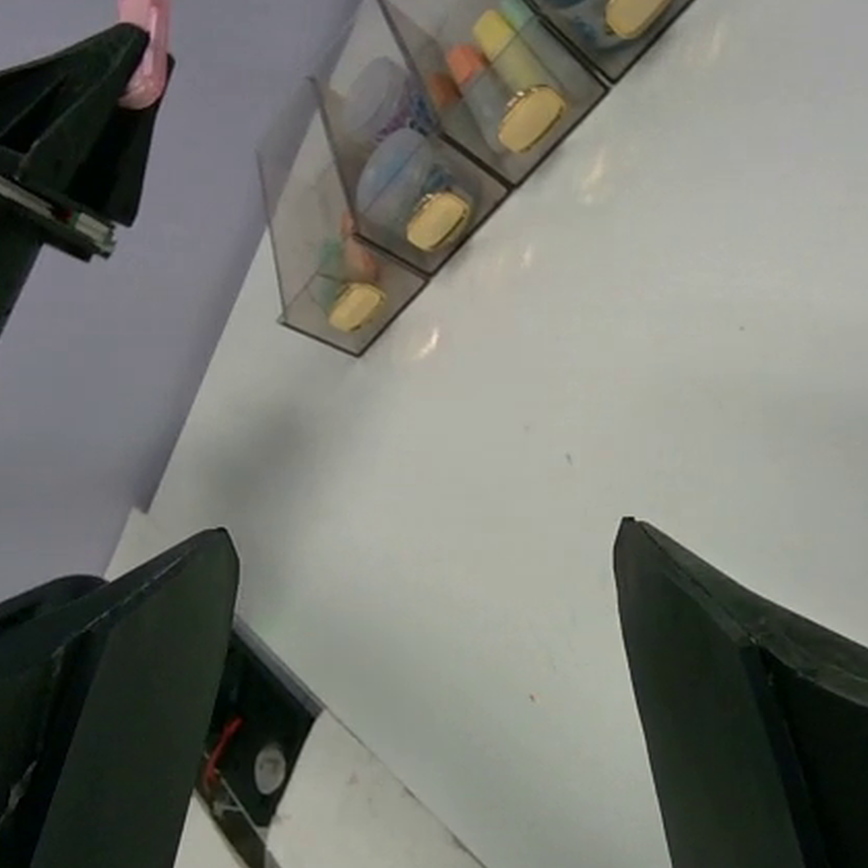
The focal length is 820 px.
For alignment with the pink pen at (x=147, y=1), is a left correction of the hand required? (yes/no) Yes
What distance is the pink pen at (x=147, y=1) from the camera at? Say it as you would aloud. Fourteen inches
